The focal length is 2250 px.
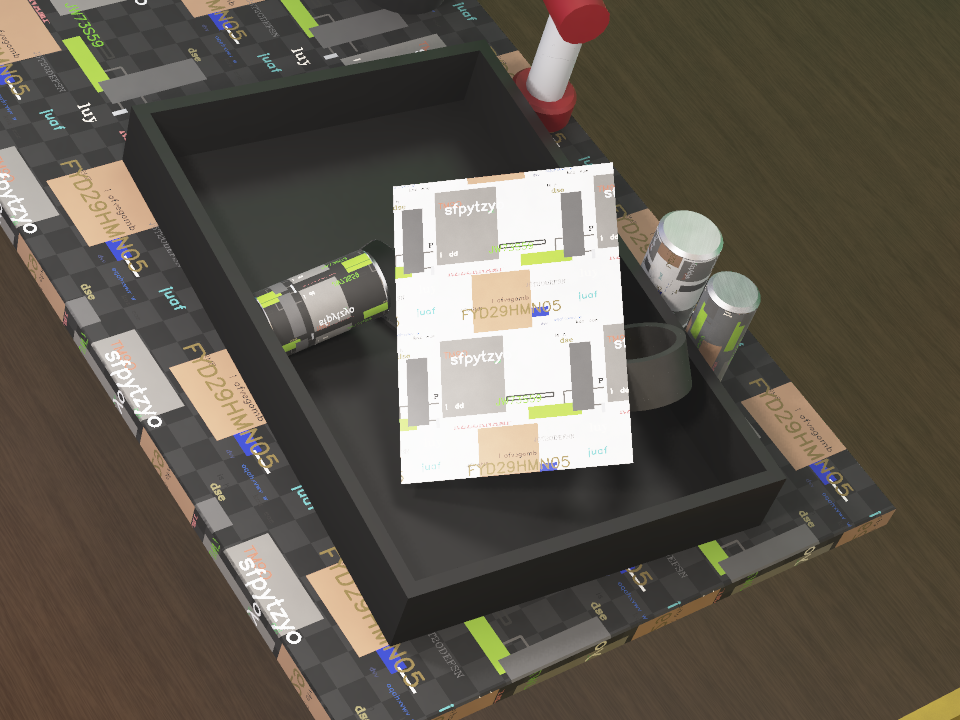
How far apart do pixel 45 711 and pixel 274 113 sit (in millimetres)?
985

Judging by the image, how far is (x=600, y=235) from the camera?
6.838 feet

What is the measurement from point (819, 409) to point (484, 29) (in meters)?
1.250

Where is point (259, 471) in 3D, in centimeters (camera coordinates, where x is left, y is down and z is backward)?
(19.8, 10.0, -202.7)

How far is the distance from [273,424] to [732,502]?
0.424 metres

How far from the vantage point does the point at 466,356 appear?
2064 mm

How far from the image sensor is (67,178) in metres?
2.199

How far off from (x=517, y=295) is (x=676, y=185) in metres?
1.748

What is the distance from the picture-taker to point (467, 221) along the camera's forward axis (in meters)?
2.112

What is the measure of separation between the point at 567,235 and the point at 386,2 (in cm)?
49.7

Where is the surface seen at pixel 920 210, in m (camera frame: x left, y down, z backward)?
(-0.761, -0.258, -3.890)

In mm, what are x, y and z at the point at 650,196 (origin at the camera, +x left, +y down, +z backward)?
(-284, -272, -3751)

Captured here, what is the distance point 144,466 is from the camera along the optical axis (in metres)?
3.153

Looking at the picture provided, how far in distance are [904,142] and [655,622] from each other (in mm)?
2139

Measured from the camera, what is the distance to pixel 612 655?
123.49 inches

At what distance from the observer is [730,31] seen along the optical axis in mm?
4080

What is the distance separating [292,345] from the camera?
2075 millimetres

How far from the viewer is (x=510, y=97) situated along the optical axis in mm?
2317
